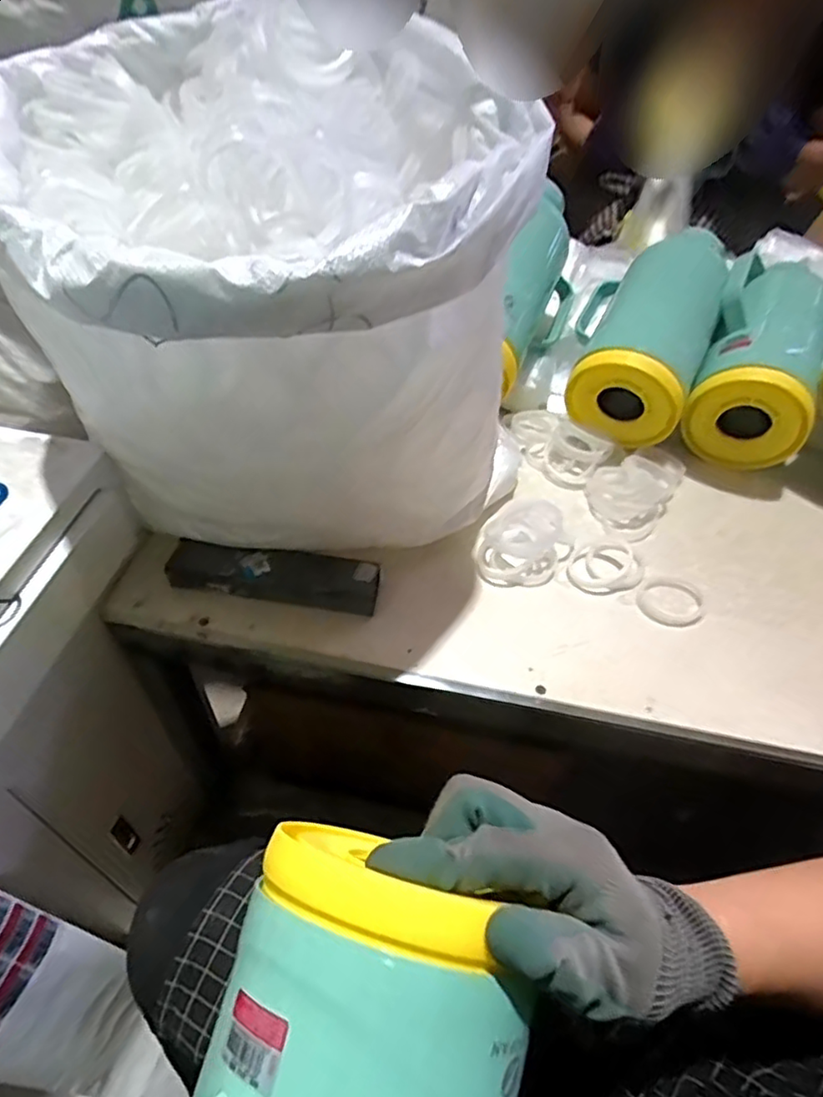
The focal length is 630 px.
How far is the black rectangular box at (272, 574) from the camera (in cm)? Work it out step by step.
Edge pixels: (168, 559), (378, 591)
True size ≈ 20.7 cm
Apparent size = √((378 − 168)² + (591 − 559)²) = 212 px
Depth = focal length × true size / apparent size = 630 × 20.7 / 212 = 61.5 cm
